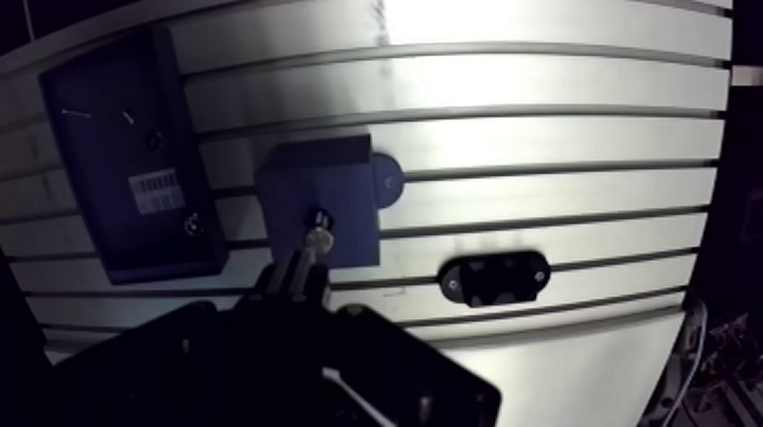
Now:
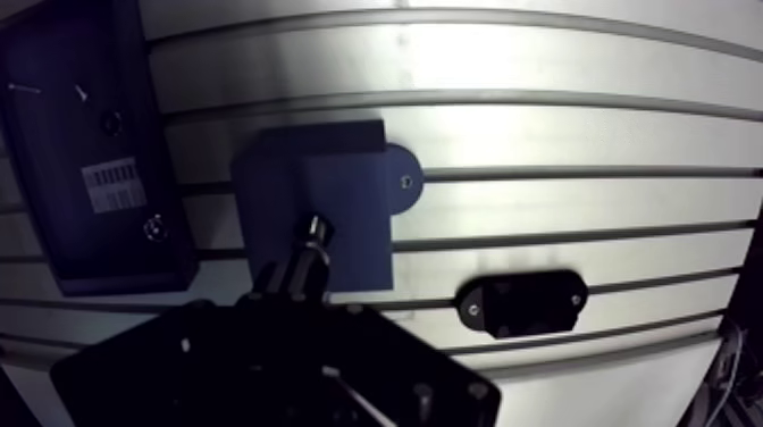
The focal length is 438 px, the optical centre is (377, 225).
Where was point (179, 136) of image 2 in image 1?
[211, 151]
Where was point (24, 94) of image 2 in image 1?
[74, 118]
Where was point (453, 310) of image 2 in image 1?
[436, 285]
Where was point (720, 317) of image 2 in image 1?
[683, 292]
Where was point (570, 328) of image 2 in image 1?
[535, 299]
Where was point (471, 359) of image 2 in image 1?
[454, 328]
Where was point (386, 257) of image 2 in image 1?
[374, 243]
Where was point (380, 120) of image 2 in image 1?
[368, 135]
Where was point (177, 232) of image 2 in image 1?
[211, 227]
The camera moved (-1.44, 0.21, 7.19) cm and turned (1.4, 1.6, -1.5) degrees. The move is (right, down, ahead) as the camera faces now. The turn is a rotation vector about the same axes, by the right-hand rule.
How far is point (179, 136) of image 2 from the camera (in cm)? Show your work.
Same point in image 1: (211, 151)
Lens distortion: too large to triangulate
Depth by eye ≈ 25.7 cm
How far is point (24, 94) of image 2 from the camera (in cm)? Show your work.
Same point in image 1: (74, 118)
Lens distortion: too large to triangulate
Depth by eye ≈ 22.8 cm
